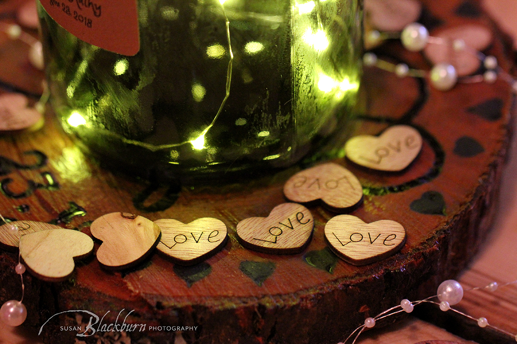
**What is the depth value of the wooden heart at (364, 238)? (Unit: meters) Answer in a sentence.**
It's 0.202 m away.

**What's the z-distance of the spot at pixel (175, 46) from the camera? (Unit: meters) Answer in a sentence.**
That's 0.192 m.

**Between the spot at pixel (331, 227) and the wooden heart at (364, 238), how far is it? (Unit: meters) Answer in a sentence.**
I'd say 0.009 m.

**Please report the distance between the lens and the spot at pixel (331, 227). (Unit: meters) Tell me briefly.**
Roughly 0.206 m from the viewpoint.

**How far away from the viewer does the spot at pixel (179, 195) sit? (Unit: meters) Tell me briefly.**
0.221 m.

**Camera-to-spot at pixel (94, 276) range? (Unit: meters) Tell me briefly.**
About 0.194 m from the camera.

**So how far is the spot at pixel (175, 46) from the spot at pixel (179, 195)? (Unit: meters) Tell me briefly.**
0.048 m or so.

